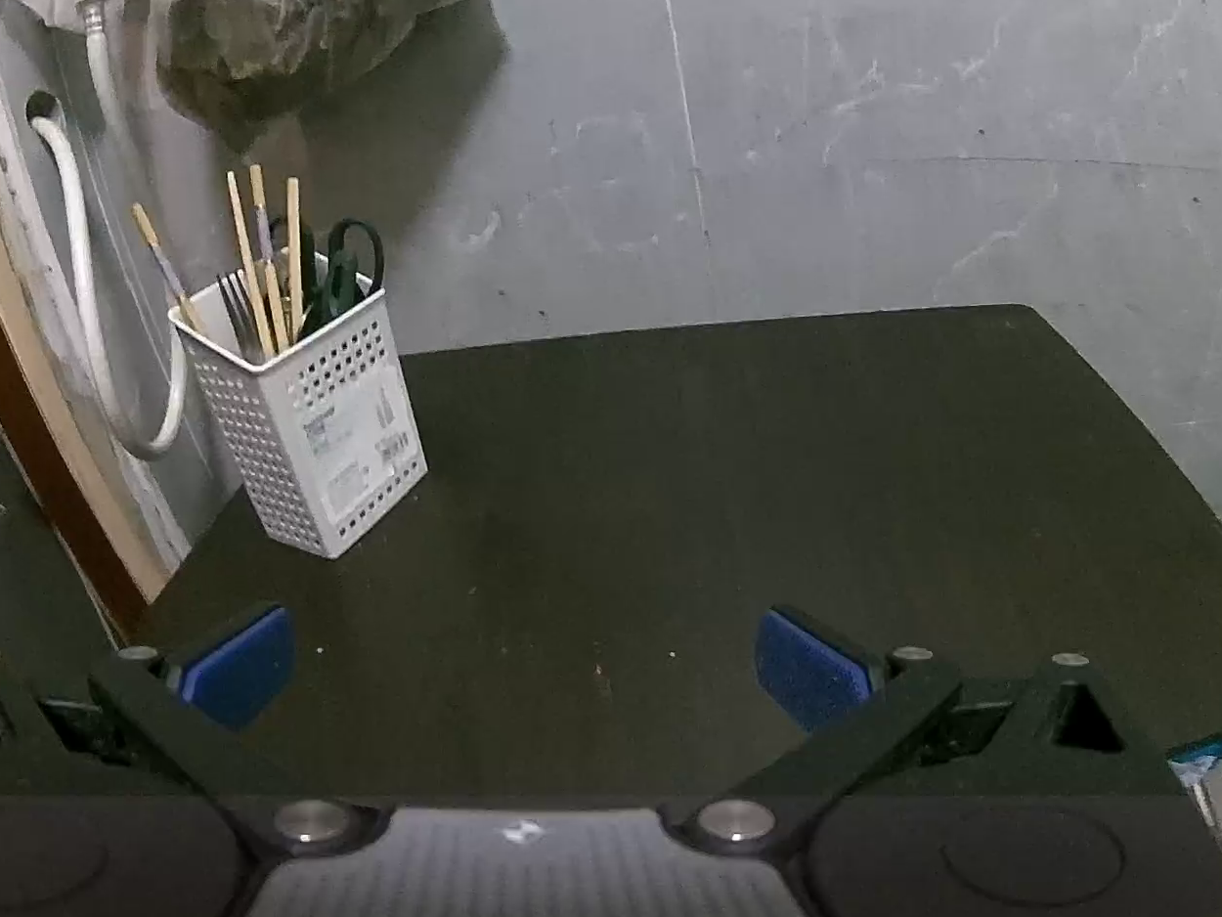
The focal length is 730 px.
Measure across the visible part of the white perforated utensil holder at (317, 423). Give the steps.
True size: about 12.2 cm
Edge pixels: (227, 441), (399, 364)
Size in pixels = sqrt((399 - 227)^2 + (441 - 364)^2) = 188 px
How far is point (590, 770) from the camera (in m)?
0.288
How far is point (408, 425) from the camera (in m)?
0.486
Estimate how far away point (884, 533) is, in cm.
37.3
